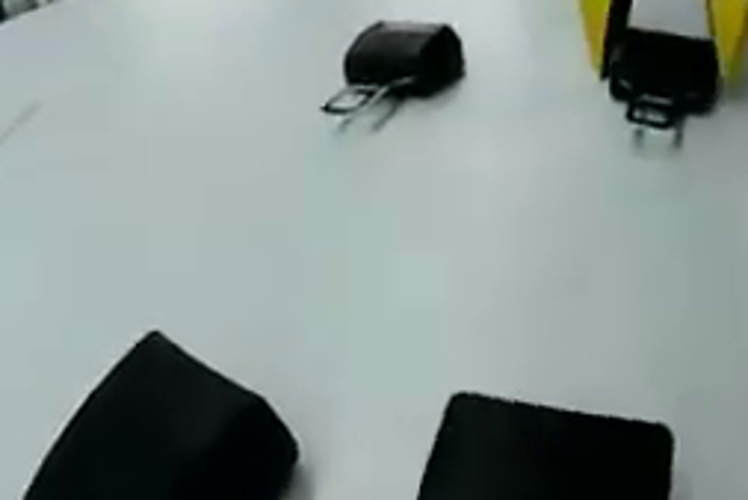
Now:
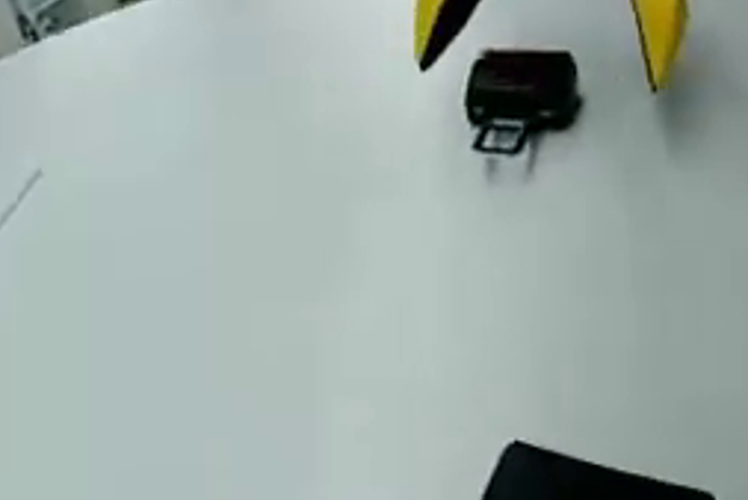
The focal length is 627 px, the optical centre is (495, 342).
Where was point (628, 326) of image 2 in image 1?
[374, 266]
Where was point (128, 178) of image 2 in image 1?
[95, 115]
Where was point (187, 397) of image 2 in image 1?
[51, 283]
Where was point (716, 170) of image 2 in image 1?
[557, 141]
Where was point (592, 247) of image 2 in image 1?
[388, 197]
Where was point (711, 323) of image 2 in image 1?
[452, 273]
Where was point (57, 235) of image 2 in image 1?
[29, 155]
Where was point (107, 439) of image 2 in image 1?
out of view
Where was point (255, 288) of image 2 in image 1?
[130, 208]
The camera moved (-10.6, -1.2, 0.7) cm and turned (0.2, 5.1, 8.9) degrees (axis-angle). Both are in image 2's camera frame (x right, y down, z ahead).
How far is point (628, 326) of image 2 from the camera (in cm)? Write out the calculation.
Match in image 1: (374, 266)
Lens distortion: small
Without the rotation = (374, 266) rotated by (-0.2, -5.1, -8.9) degrees = (305, 291)
Shift in x = 305 - 628 = -323 px
Pixels from centre = 305 - 495 = -190 px
Depth = (focal length × move right - pixels from centre × move ahead) / shift = (627 × (-10.6) - (-190) × 0.7) / (-323) = (-6646.2 - (-133)) / (-323) = -6513.2 / (-323) = 20.2 cm
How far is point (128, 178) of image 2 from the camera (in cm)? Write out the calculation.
Match in image 1: (95, 115)
Lens distortion: too large to triangulate
Depth ≈ 30.1 cm
